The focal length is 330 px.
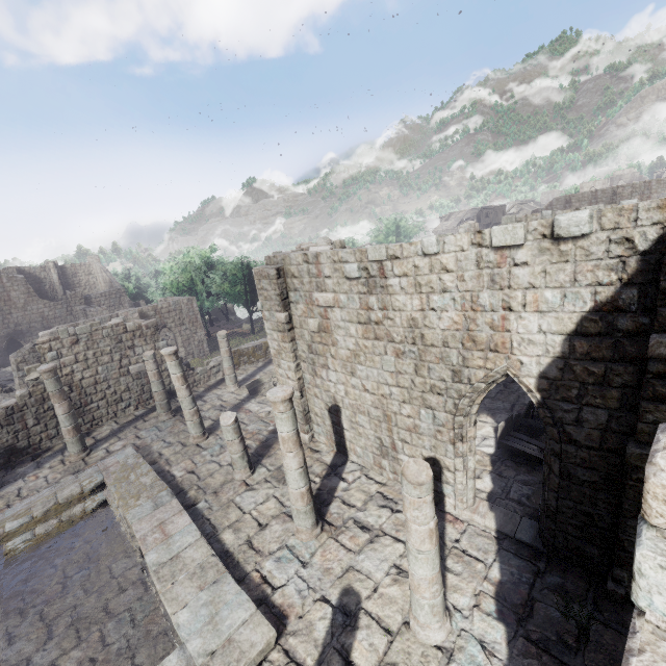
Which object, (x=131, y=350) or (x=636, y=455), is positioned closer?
(x=636, y=455)

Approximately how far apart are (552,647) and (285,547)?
5.51m

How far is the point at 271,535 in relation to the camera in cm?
862

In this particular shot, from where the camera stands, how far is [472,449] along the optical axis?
8008 millimetres

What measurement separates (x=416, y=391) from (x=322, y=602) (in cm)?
494

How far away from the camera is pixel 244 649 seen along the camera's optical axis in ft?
19.4

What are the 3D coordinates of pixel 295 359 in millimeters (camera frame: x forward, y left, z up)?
(11453, 1306, -913)

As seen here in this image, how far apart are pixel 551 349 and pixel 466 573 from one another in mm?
4971

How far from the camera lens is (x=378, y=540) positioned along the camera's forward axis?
8078 mm

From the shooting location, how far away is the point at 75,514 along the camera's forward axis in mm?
10797

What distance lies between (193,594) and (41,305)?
44.7 metres

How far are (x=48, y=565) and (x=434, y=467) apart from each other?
10707 millimetres

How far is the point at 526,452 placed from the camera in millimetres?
9750

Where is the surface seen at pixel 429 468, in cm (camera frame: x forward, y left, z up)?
(536, -155, -219)

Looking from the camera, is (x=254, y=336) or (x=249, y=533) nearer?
(x=249, y=533)

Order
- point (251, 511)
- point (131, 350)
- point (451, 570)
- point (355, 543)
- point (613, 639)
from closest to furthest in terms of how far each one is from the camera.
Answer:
point (613, 639)
point (451, 570)
point (355, 543)
point (251, 511)
point (131, 350)

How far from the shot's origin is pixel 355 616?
6.47 m

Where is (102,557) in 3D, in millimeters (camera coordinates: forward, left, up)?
(8969, 6208, -6040)

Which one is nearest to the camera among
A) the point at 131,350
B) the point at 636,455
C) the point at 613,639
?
the point at 636,455

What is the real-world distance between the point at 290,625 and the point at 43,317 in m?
46.5

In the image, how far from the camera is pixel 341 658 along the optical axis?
5855 mm

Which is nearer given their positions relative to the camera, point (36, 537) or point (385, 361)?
point (385, 361)

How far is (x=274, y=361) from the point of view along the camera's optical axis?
40.2 ft
